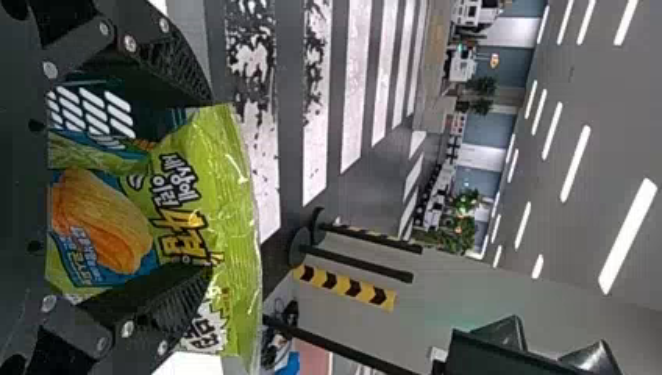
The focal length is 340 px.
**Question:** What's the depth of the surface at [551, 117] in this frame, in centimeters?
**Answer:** 757.4 centimeters.

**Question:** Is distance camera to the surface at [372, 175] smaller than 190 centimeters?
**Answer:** Nope.

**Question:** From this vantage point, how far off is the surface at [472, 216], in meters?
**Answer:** 10.500 meters.

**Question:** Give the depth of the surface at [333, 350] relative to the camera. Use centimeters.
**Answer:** 164.3 centimeters.

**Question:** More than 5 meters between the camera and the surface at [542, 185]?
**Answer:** Yep.

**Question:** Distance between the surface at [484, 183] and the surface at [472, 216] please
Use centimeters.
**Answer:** 455.7 centimeters.

